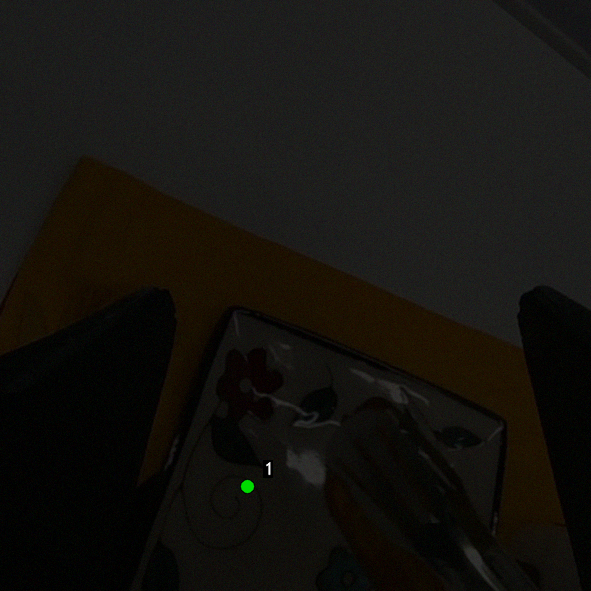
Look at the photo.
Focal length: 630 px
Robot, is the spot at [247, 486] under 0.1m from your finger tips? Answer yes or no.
no

